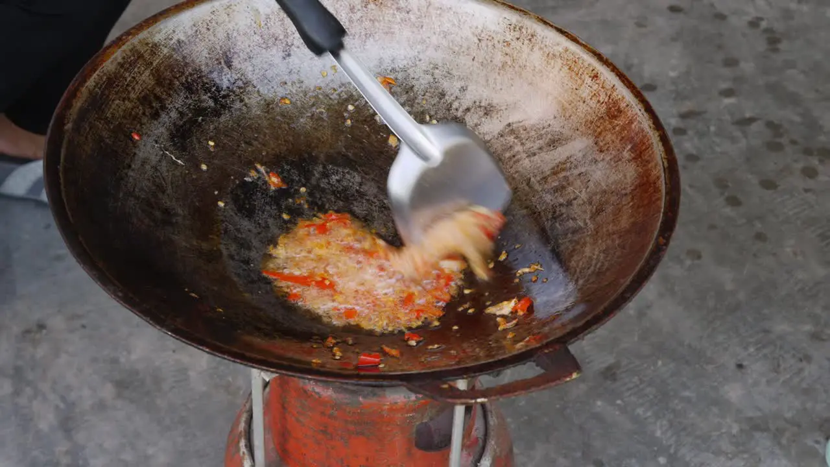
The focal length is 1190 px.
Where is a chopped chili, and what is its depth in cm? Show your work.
Pixel: (301, 280)
Endpoints: (262, 272), (334, 286)
Span in pixels = √((334 − 262)² + (286 − 272)²) = 73 px
Actual span ≈ 6.6 cm
Depth = focal length × actual span / span in pixels = 1190 × 6.6 / 73 = 107.6 cm
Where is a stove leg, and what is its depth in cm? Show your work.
Pixel: (257, 417)
Endpoints: (257, 370), (260, 466)
Span in pixels = √((260 − 257)² + (466 − 370)²) = 96 px
Actual span ≈ 9.1 cm
Depth = focal length × actual span / span in pixels = 1190 × 9.1 / 96 = 112.8 cm
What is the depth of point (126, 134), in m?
1.04
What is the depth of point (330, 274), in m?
1.09
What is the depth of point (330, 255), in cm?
110.6
